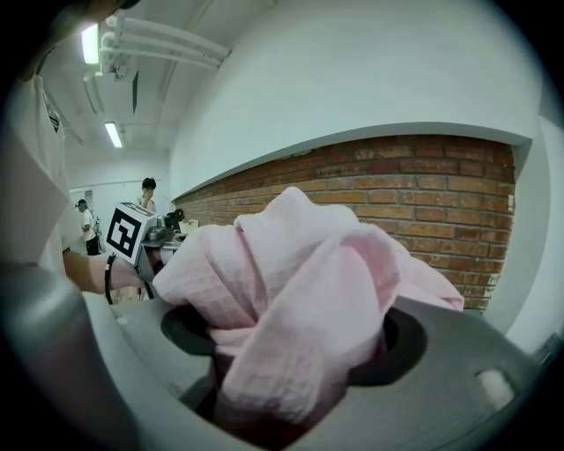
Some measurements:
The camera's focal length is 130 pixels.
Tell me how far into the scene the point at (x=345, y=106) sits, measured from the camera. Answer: 35.3 cm
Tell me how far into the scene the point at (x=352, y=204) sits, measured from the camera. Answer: 53.3 cm
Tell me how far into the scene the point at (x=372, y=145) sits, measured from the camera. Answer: 43.7 cm
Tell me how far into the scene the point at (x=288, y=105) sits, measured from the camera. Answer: 48.6 cm
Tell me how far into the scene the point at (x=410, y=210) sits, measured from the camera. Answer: 39.3 cm
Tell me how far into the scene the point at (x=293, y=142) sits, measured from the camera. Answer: 51.3 cm
